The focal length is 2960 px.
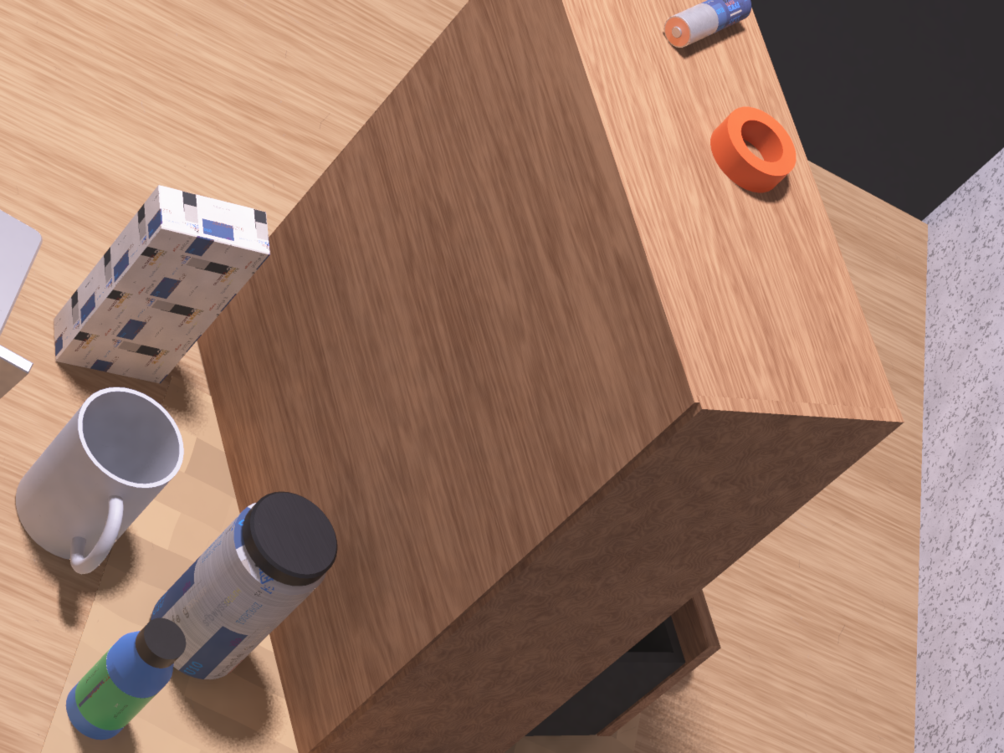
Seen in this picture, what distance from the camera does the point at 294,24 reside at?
244.5 cm

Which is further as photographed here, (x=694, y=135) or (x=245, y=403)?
(x=245, y=403)

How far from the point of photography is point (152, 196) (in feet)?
6.66

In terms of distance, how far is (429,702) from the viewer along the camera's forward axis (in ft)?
6.58

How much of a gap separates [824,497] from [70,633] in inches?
29.24

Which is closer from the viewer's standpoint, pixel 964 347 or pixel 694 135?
pixel 694 135

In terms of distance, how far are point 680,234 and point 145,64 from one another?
0.69 metres

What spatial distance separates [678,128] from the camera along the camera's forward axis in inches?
72.49

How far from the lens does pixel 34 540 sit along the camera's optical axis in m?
2.03

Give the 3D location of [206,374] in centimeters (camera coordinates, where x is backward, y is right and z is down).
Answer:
(-219.1, -21.9, -0.2)

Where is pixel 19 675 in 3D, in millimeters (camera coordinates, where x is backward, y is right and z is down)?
(-1967, -321, 199)

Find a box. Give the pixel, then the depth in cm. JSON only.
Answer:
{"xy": [161, 284], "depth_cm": 205.9}

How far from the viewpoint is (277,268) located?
2.12 metres

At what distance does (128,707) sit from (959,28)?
243.8 centimetres

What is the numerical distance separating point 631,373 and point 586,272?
0.08 meters

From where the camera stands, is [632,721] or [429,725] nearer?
[429,725]

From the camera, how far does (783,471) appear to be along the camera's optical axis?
1824 millimetres

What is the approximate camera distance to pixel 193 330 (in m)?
2.11
